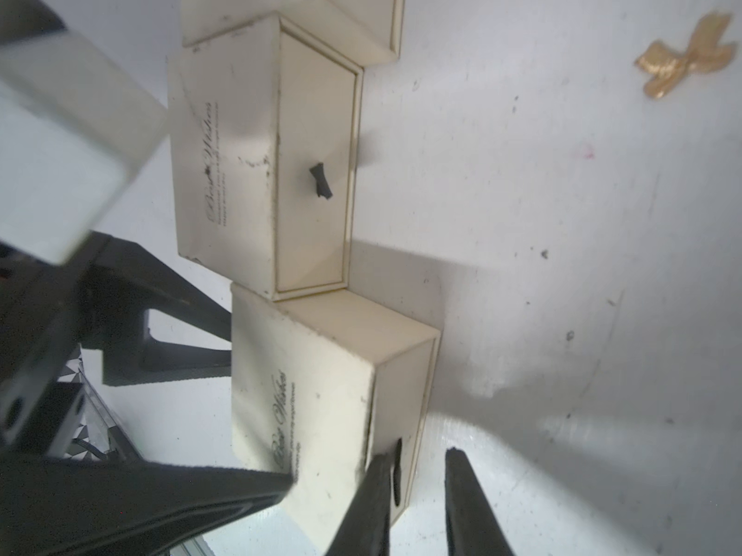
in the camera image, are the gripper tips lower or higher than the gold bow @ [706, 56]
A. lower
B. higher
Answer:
A
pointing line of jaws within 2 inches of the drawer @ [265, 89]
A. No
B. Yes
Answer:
A
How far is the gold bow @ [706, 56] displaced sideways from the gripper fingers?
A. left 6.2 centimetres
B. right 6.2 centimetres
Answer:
B
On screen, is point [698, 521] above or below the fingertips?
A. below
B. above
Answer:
A
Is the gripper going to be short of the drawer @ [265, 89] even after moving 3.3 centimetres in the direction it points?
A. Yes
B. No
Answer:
A
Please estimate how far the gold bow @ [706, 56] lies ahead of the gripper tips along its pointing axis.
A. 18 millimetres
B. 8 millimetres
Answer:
A
